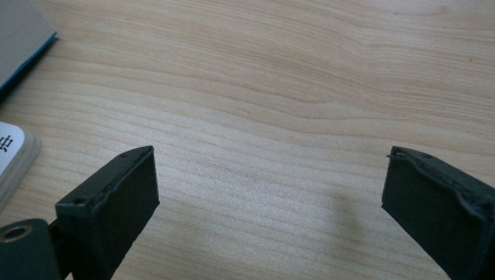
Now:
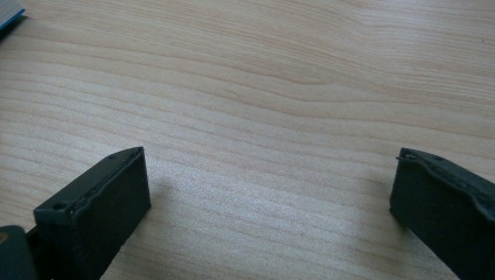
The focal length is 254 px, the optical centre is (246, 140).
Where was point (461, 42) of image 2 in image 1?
[450, 61]
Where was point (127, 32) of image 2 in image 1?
[148, 52]
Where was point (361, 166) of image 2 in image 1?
[354, 177]
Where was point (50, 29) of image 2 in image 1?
[80, 50]
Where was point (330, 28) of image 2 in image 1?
[332, 48]
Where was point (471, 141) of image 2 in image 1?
[451, 155]
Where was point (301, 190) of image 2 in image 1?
[303, 198]
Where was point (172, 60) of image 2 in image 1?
[189, 79]
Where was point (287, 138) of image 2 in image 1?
[291, 152]
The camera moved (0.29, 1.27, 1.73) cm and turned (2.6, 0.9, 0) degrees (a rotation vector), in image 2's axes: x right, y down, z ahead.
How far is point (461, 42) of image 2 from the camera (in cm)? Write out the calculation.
Same point in image 1: (450, 61)
Lens distortion: small
With the camera's turn undone = (450, 61) rotated by (-2.6, -0.9, 0) degrees = (441, 74)
Parallax in y = 74 - 42 = 32 px
Pixels from centre = 74 - 140 = -66 px
Depth = (focal length * move down - pixels from centre * move ahead) / parallax = (254 * 1.27 - (-66) * 1.73) / 32 = (322.58 - (-114.18)) / 32 = 436.76 / 32 = 13.6 cm
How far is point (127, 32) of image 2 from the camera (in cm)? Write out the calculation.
Same point in image 1: (148, 52)
Lens distortion: small
With the camera's turn undone = (148, 52) rotated by (-2.6, -0.9, 0) degrees = (145, 64)
Parallax in y = 64 - 32 = 32 px
Pixels from centre = 64 - 140 = -76 px
Depth = (focal length * move down - pixels from centre * move ahead) / parallax = (254 * 1.27 - (-76) * 1.73) / 32 = (322.58 - (-131.48)) / 32 = 454.06 / 32 = 14.2 cm
